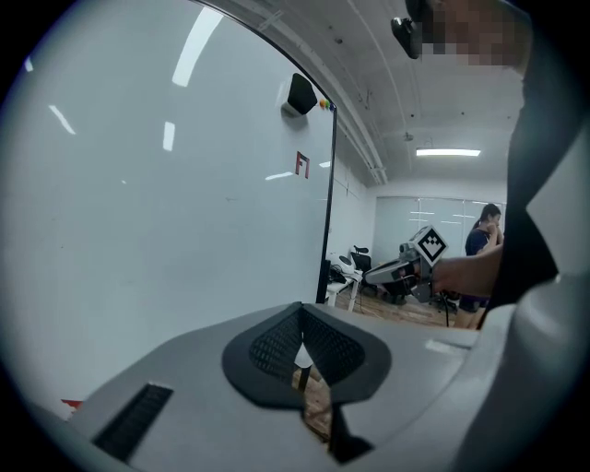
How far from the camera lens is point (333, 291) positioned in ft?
3.896

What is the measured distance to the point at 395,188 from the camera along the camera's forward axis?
3.002m

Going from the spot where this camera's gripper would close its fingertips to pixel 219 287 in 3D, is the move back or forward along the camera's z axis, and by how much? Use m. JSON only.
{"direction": "forward", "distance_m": 0.091}

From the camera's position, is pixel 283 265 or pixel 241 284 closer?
pixel 241 284

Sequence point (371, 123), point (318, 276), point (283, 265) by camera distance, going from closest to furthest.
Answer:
point (283, 265) < point (318, 276) < point (371, 123)

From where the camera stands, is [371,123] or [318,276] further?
[371,123]

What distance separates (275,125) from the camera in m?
0.245

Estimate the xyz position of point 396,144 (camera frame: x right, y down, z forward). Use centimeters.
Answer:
(224.1, -204.1, 238.3)

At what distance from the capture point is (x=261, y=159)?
23.5 centimetres

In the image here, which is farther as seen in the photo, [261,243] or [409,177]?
[409,177]

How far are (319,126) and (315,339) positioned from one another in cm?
48.9

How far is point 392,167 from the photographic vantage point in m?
3.018

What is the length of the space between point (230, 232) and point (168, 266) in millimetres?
103

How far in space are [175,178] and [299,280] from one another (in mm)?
333

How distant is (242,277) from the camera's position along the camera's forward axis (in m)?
0.233

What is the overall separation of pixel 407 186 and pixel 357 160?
142.2 cm

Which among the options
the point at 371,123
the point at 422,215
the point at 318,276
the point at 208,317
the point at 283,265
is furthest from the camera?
the point at 422,215

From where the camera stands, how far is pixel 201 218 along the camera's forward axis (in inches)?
6.86

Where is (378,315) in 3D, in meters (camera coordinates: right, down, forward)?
(1.317, 1.300, 1.870)

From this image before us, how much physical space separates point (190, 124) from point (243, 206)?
0.496ft

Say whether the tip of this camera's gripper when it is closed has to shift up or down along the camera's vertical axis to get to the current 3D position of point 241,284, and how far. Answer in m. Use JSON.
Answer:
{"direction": "down", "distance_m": 0.035}

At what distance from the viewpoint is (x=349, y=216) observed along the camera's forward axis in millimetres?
2701

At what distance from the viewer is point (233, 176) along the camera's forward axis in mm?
202

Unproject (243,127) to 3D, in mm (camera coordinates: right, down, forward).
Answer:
(-92, -188, 199)

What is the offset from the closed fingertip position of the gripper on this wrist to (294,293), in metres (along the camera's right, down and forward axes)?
(-0.013, 0.099, 0.236)

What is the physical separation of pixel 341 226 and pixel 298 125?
232.9cm

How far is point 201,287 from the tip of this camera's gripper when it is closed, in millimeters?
169
